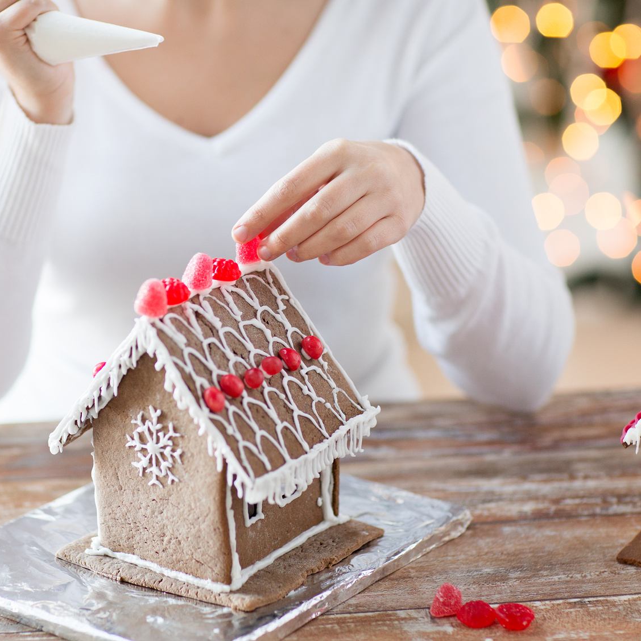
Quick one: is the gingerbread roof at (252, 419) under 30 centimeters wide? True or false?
true

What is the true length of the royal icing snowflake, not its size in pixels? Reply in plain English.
I'd say 4.7 centimeters.

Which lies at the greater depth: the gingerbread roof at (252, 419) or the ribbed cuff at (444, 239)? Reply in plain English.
Probably the ribbed cuff.

